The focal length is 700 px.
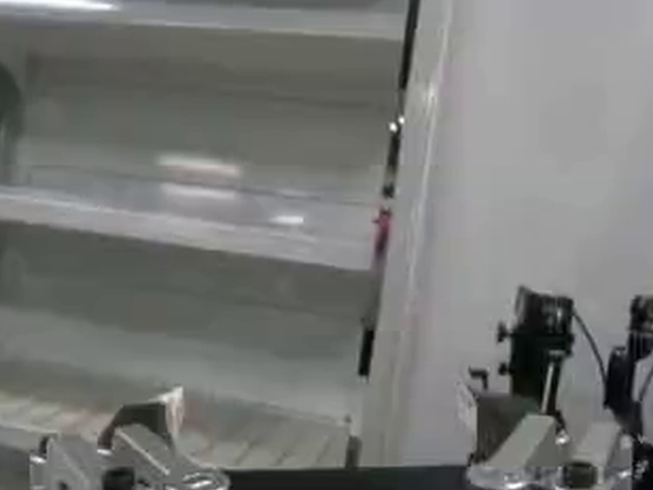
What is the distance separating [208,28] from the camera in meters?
1.131

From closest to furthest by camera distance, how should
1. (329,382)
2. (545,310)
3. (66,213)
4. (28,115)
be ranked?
(545,310), (66,213), (329,382), (28,115)

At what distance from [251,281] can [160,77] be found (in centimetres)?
48.5

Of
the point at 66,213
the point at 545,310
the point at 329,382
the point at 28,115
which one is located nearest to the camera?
the point at 545,310

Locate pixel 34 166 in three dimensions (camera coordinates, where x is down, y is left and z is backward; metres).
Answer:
(-0.174, 0.651, -1.549)

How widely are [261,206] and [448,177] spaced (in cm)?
40.2

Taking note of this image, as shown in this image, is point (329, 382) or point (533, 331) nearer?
point (533, 331)

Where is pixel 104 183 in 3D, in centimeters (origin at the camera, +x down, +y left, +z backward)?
(-13.3, 48.2, -151.5)

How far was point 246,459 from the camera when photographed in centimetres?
112.4

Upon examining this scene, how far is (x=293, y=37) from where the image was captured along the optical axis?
1.137 metres

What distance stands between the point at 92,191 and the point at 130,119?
0.177 meters

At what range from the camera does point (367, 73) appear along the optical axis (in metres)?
1.304

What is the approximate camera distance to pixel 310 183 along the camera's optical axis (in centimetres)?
143.8

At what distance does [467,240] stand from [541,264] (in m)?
0.160

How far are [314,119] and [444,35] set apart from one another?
0.306m

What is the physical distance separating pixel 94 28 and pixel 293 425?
0.803 meters

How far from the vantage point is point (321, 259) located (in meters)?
1.044

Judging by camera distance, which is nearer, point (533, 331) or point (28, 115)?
point (533, 331)

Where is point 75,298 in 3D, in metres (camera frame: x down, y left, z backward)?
(0.114, 0.545, -1.503)

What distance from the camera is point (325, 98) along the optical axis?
4.717 ft

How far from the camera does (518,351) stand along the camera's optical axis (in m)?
1.102

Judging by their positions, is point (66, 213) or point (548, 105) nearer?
point (66, 213)

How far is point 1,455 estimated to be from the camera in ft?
4.903
